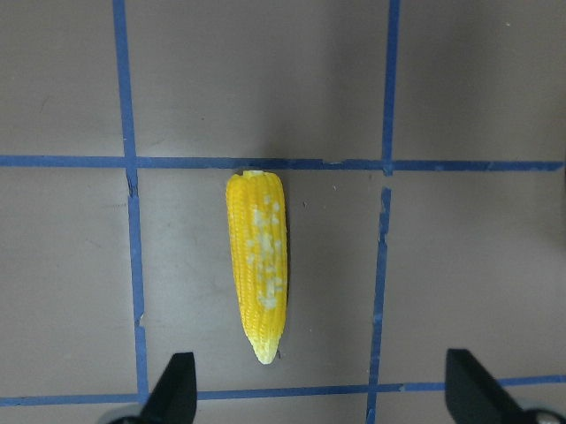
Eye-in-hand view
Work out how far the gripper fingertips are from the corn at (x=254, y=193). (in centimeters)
19.8 centimeters

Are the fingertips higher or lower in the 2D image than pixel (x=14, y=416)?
higher

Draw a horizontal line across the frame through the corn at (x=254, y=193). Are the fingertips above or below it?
below

